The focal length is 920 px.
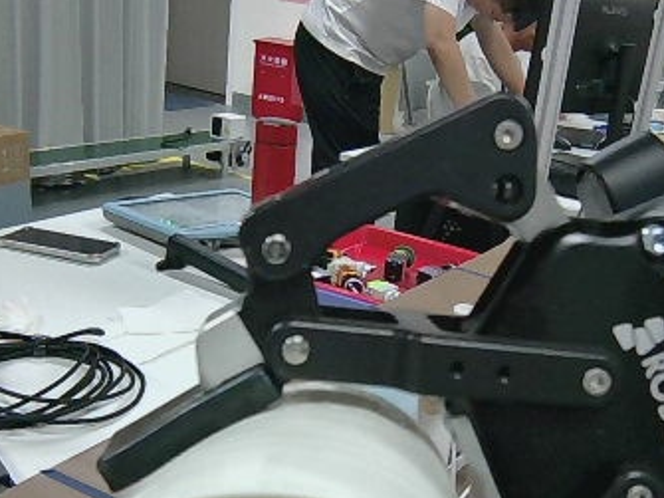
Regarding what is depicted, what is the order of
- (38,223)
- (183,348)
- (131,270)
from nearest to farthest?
1. (183,348)
2. (131,270)
3. (38,223)

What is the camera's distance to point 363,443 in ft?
0.537

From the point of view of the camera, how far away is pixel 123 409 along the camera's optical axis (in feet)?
3.166

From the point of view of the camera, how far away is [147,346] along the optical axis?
112.4 cm

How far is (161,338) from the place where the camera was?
1.146 m

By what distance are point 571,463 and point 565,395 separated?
0.057 ft

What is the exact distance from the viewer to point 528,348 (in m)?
0.170

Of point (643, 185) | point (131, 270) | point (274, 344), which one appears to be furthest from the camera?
point (131, 270)

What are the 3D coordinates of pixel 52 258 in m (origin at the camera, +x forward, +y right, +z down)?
(1.380, -0.406, 0.016)

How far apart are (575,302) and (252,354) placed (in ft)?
0.206

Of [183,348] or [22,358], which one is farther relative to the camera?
[183,348]

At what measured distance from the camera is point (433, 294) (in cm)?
115.5

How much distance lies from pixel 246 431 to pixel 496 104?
2.99 inches

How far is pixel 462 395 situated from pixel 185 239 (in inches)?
49.70

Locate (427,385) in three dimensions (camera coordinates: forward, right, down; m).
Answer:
(0.170, 0.018, 0.026)

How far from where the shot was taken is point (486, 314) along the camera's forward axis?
180 mm

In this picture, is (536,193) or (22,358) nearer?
(536,193)

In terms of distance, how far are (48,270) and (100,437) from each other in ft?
1.578

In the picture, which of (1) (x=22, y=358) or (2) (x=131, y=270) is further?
(2) (x=131, y=270)

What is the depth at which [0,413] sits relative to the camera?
91.9 centimetres

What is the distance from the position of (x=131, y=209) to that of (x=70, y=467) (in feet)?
2.855

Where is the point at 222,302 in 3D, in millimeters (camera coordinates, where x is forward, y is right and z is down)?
(1282, -150, 75)

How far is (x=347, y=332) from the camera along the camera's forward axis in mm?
171
